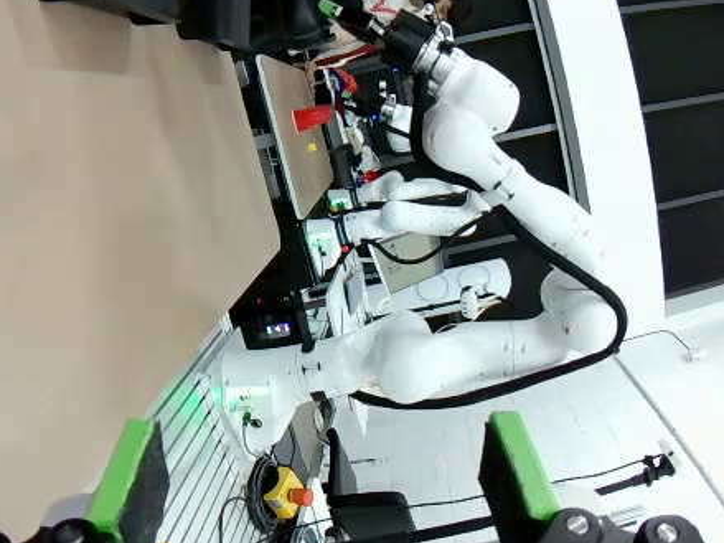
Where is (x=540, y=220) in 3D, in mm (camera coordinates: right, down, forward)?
(276, -78, 896)

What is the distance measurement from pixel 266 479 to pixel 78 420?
769 millimetres

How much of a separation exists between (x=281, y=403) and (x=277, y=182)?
112.3 cm

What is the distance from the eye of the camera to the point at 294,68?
249.3 cm

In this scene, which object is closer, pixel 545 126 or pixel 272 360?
pixel 272 360

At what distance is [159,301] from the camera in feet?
2.011

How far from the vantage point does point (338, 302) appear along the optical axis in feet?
8.022

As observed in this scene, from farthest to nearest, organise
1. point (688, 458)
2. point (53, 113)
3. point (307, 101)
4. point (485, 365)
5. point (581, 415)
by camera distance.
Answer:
point (581, 415)
point (688, 458)
point (307, 101)
point (485, 365)
point (53, 113)

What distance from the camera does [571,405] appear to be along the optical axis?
389.3 centimetres

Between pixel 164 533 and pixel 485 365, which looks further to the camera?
pixel 485 365

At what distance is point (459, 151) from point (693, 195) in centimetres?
425.1

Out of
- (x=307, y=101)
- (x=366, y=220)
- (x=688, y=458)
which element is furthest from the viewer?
(x=688, y=458)

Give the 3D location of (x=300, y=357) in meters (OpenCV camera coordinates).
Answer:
(-0.110, 0.156, 1.075)

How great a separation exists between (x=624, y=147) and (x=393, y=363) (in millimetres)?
3916

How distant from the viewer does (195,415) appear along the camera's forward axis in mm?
938

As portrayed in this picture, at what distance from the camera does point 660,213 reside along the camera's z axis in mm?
4340

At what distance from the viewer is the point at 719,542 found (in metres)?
2.316

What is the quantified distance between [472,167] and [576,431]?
3.216m

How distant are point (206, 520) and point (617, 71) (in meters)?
4.278

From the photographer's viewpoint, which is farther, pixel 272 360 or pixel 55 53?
pixel 272 360

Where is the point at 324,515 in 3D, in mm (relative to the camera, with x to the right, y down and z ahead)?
(-85, 576, 1332)

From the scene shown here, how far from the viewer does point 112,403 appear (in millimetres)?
474

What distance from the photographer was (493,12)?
13.814 feet
